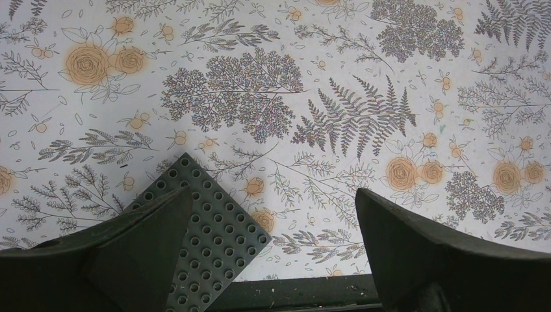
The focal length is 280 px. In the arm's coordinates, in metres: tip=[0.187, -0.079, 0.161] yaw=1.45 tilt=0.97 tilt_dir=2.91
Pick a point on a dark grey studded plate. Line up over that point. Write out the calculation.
Dark grey studded plate: at (226, 238)
Going straight down, the gripper lands at: (252, 188)
Error right in the picture ≈ -0.026 m
Error up in the picture ≈ -0.052 m
Picture right, in the arm's axes = (cos(yaw), sin(yaw)) = (cos(1.45), sin(1.45)) = (0.121, 0.993)
Picture up, in the arm's axes = (-sin(yaw), cos(yaw)) = (-0.993, 0.121)
Move = error right * picture right + error up * picture up = -0.026 * (0.121, 0.993) + (-0.052) * (-0.993, 0.121) = (0.048, -0.032) m
New position = tip + move = (0.187, -0.079) + (0.048, -0.032) = (0.235, -0.111) m
Length of the move = sqrt(0.048^2 + (-0.032)^2) = 0.058 m
Lined up before the move (within 0.02 m)? 0.058 >= 0.02, so no
